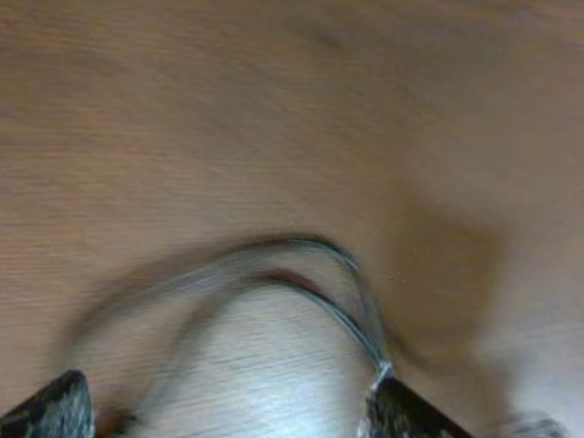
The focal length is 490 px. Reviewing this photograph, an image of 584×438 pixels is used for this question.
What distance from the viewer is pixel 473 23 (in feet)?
0.597

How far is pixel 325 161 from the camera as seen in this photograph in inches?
6.61

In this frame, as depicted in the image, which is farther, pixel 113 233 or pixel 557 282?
pixel 557 282

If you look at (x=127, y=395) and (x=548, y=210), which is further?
(x=548, y=210)

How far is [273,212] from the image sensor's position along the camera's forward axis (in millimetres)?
163

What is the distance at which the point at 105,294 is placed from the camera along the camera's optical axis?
143mm

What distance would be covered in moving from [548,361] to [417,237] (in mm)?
128

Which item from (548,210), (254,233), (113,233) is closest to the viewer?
(113,233)

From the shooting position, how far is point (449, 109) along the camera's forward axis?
0.615 ft

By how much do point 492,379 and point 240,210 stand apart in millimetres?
167

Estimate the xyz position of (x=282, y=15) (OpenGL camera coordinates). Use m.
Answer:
(-0.003, 0.061, -0.147)

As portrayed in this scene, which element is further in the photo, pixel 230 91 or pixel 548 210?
pixel 548 210

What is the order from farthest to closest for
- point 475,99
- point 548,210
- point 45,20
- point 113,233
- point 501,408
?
point 501,408, point 548,210, point 475,99, point 113,233, point 45,20

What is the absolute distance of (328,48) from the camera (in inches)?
6.19

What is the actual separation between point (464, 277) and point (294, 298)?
0.272ft

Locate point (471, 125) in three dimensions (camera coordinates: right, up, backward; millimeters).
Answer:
(68, 36, -195)

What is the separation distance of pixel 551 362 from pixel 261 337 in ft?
0.580

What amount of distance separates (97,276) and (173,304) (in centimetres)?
2.7

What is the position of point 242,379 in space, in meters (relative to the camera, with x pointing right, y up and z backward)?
(-0.019, -0.059, -0.176)

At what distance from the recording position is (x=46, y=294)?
0.442ft

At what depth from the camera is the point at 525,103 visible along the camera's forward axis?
0.672 feet

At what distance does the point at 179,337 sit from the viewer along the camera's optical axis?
0.159m

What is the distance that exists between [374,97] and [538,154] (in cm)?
9.0
